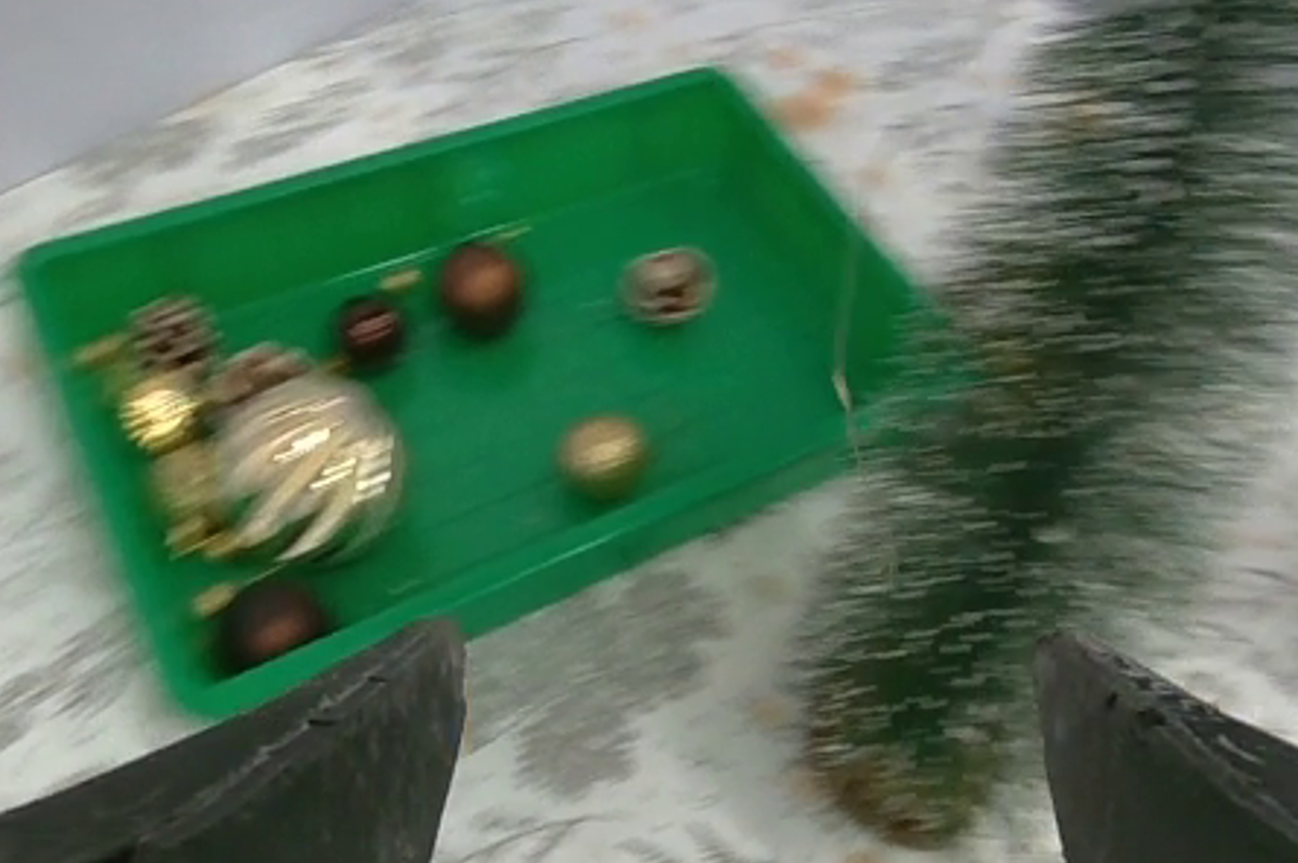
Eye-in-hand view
Input: Which side of the image would the pinecone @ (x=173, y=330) move toward on its way to the green tray @ (x=657, y=164), the left or the right?
Output: Right.
Input: Measured against the pinecone, does the brown ball @ (x=482, y=281) sit left or right in the frame?
Output: Right.
Input: Which direction in the image, down or up, should the green tray @ (x=657, y=164) be moved toward the pinecone?
Output: Down.
Input: To get to the green tray @ (x=657, y=164), does the gold ball @ (x=599, y=450) need to travel up or down in the frame?
Output: Up.
Input: right or left: where does the pinecone have to go to get to the gold ball @ (x=599, y=450)?
Output: Right.
Input: Is the brown ball @ (x=482, y=281) narrow enough for fingers limited to a 1.7 cm opening? Return a boolean.
Output: False
Input: Is the pinecone narrower than 8 cm or not? Return a boolean.
Output: True
